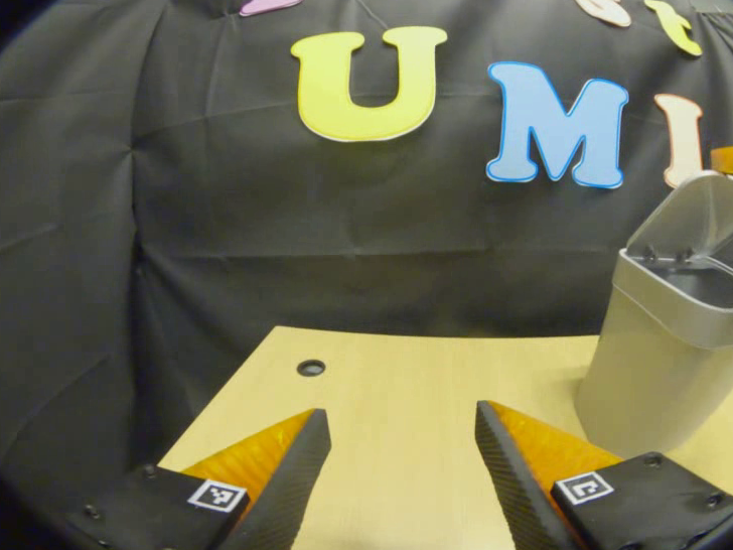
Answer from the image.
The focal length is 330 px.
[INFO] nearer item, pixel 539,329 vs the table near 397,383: The table near 397,383
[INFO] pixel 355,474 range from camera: 37.0 centimetres
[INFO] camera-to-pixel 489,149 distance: 62.6 centimetres
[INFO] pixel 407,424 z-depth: 46.9 centimetres
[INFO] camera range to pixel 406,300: 76.9 centimetres
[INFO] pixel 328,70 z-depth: 60.9 centimetres
